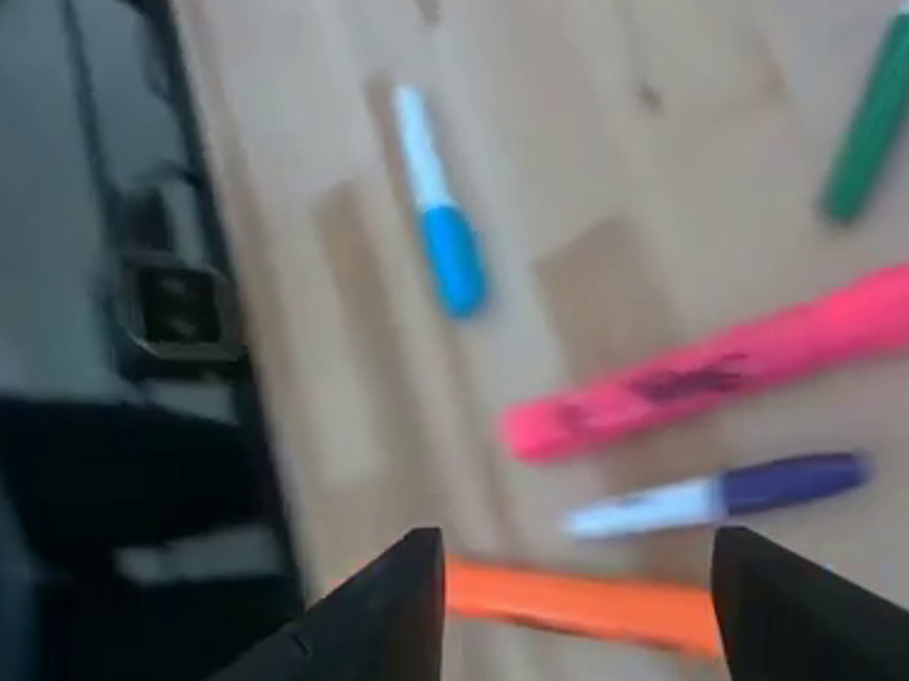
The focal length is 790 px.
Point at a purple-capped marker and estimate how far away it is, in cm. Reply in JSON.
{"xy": [805, 477], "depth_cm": 18.8}
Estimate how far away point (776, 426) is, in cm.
20.1
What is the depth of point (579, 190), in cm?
23.7
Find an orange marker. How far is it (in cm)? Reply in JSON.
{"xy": [659, 616], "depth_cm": 20.8}
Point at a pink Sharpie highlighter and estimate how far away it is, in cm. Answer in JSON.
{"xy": [876, 317], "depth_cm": 17.6}
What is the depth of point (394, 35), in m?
0.29
